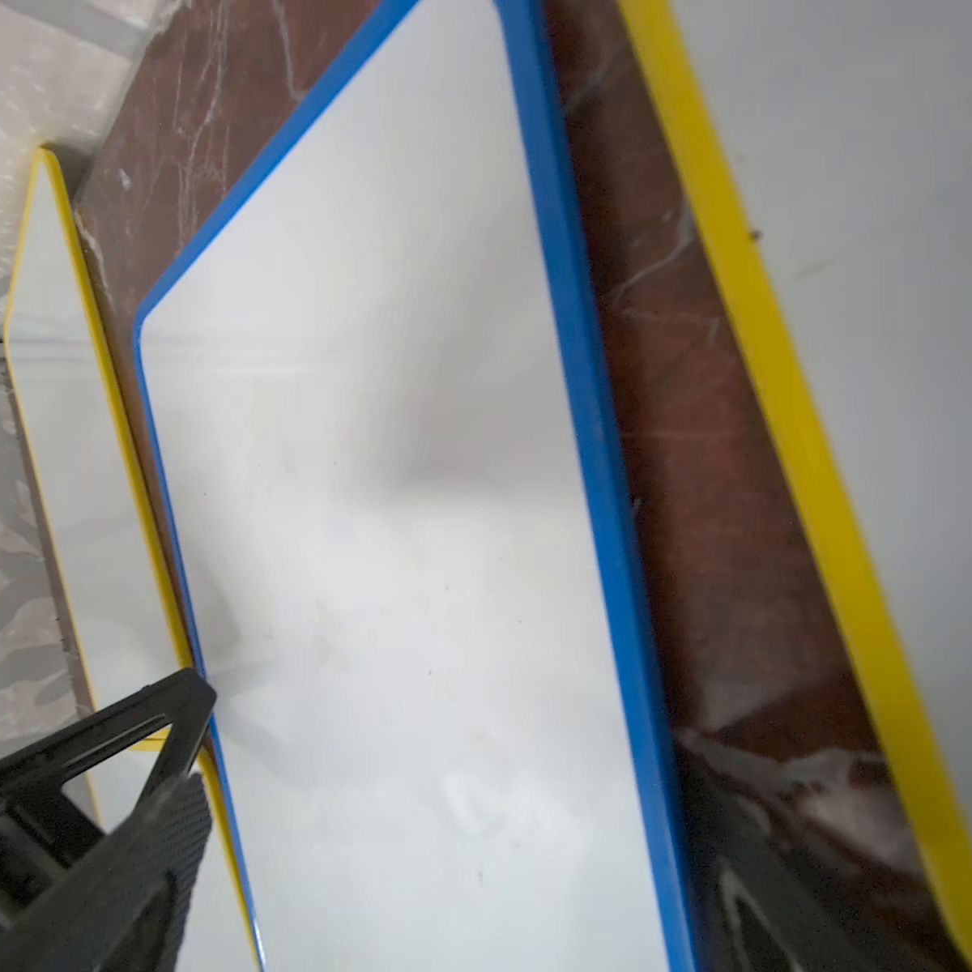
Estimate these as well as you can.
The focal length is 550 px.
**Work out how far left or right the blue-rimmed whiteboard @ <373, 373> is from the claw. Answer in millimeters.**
left by 17

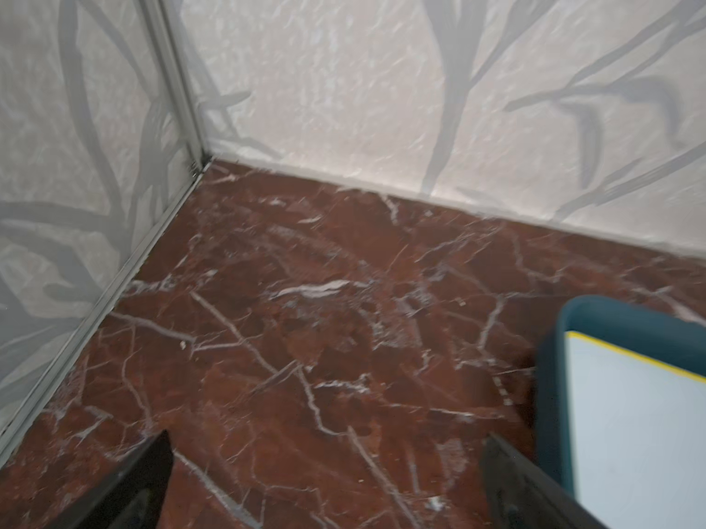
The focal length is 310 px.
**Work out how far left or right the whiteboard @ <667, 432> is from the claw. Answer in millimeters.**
right by 341

